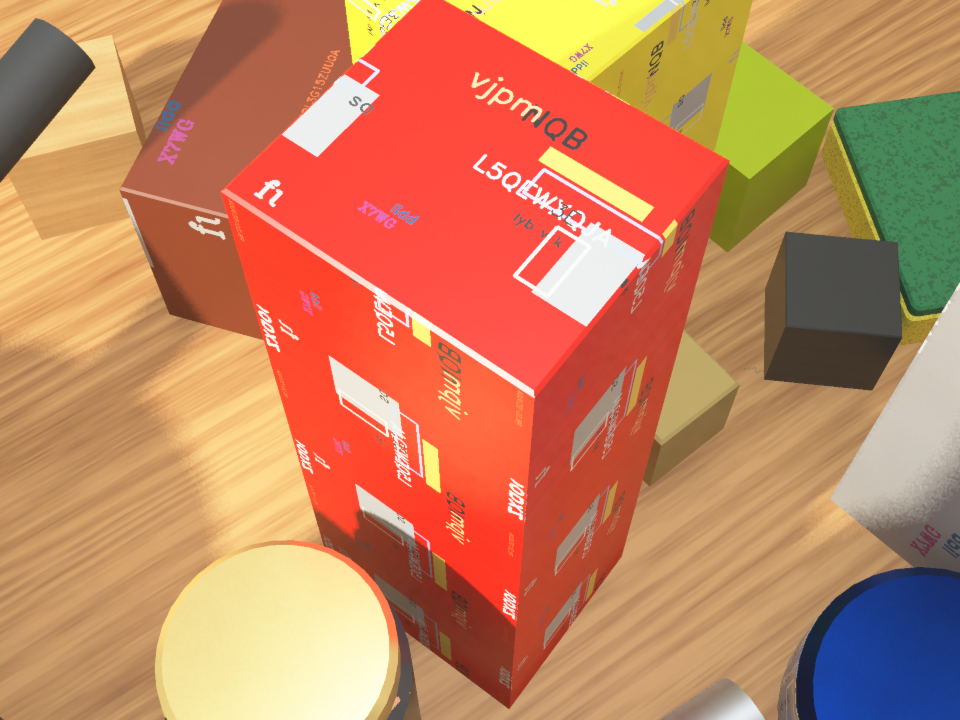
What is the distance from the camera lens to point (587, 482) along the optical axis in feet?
1.001

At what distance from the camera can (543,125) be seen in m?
0.248

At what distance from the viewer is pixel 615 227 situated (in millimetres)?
237

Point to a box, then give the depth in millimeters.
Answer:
(474,325), 227 millimeters

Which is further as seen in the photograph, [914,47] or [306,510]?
[914,47]

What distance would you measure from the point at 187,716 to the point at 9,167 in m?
0.174

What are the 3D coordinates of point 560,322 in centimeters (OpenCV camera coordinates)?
(1.4, -0.7, 22.7)

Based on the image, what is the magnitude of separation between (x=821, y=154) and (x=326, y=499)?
0.260 metres

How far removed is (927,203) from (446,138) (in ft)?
0.909

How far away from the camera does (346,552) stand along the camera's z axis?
0.389 meters

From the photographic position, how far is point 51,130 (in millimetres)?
458

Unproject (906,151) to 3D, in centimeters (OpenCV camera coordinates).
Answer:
(15.6, -7.6, 47.9)

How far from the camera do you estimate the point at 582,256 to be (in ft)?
0.768

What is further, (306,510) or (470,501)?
(306,510)

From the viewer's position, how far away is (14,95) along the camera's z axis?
37.2 centimetres

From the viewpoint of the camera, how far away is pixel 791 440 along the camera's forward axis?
45.2 cm

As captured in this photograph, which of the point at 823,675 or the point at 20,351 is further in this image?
the point at 20,351

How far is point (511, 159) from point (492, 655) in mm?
174
